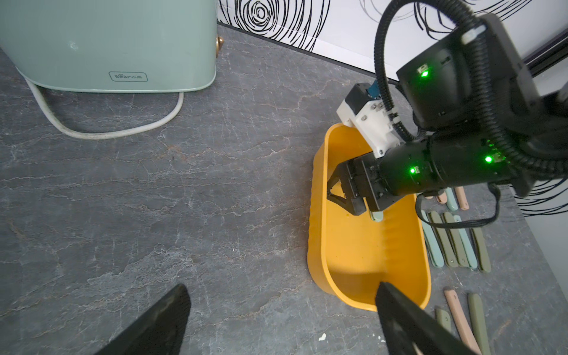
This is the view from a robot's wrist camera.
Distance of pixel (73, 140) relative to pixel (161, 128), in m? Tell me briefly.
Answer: ~0.097 m
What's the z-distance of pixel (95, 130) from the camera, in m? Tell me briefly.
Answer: Roughly 0.257 m from the viewpoint.
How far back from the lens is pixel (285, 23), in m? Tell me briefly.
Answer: About 0.458 m.
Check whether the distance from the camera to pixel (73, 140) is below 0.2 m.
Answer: No
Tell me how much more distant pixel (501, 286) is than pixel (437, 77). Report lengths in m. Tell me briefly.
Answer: About 0.240 m.
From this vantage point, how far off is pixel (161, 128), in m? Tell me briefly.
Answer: It's about 0.287 m away.
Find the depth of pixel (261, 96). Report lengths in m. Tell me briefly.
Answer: Estimated at 0.373 m.
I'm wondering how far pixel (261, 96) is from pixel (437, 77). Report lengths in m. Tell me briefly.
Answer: About 0.280 m apart.
